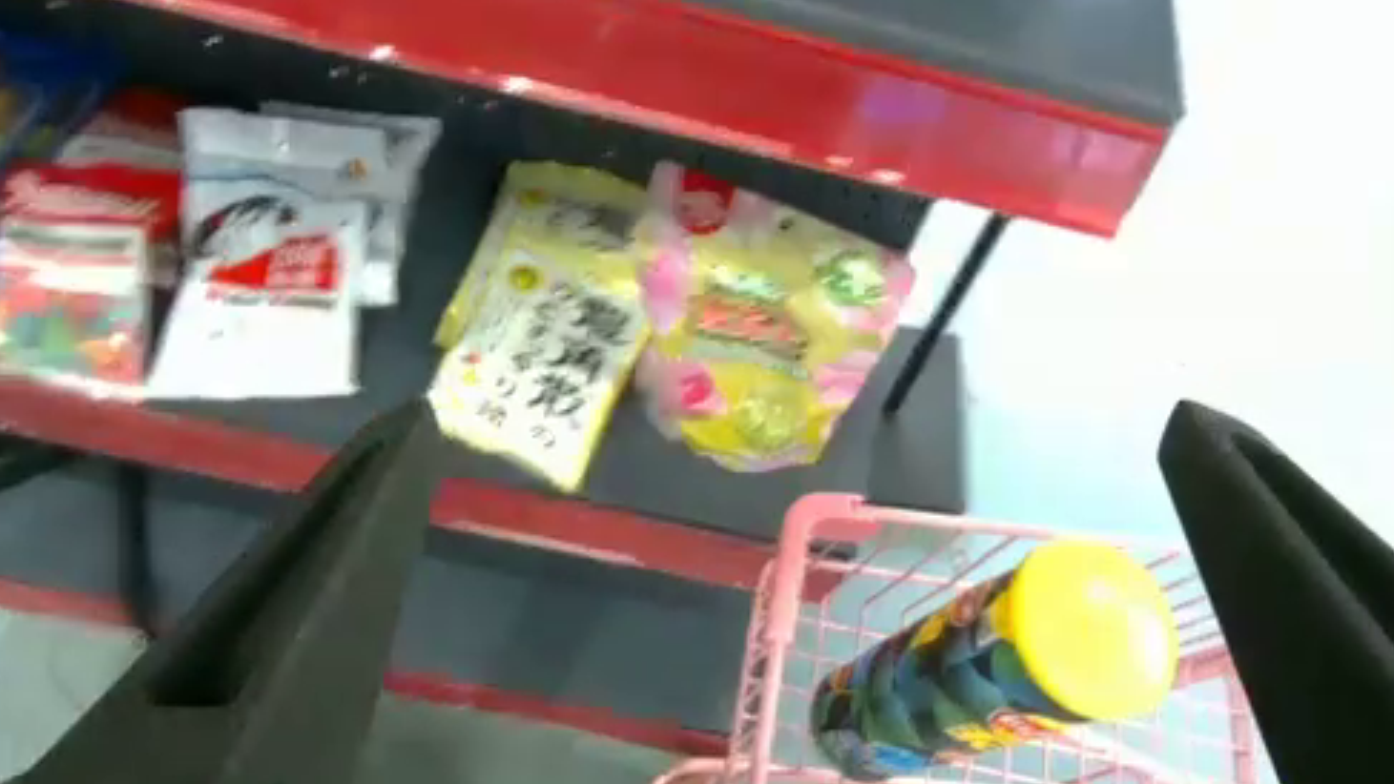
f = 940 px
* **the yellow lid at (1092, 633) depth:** 34.7 centimeters
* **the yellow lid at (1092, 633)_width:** 6.8 centimeters
